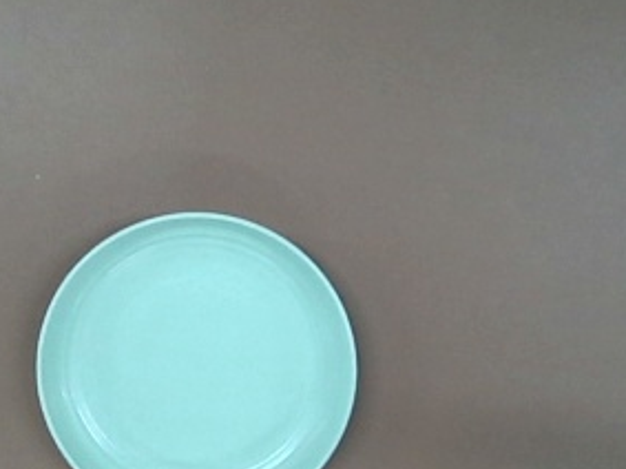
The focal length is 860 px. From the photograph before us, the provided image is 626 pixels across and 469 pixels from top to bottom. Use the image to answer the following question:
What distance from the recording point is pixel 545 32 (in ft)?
1.817

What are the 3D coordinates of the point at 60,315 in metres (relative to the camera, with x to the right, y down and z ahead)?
(-0.157, 0.050, 0.521)

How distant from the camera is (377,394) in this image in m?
0.556

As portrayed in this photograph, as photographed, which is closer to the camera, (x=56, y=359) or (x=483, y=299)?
(x=56, y=359)

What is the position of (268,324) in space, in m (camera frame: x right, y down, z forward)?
(-0.028, 0.057, 0.541)

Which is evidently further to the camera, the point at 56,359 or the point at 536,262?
the point at 536,262

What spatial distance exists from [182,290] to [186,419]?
3.31 inches

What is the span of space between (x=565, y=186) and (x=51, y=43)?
1.084ft

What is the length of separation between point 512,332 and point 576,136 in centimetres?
12.8

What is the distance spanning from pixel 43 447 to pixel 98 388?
59 mm

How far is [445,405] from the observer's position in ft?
1.839

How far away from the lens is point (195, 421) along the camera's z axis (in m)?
0.543

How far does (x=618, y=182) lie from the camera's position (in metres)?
0.562

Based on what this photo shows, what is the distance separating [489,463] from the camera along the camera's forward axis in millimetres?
564

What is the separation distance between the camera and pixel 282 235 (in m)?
0.547

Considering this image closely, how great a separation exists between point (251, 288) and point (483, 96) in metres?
0.185

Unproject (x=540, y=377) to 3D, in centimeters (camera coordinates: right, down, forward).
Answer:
(14.7, 9.4, 56.4)

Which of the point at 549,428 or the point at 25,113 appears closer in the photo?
the point at 25,113

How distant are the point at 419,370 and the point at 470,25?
215 millimetres

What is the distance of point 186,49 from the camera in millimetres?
538

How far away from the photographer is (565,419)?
0.567 metres
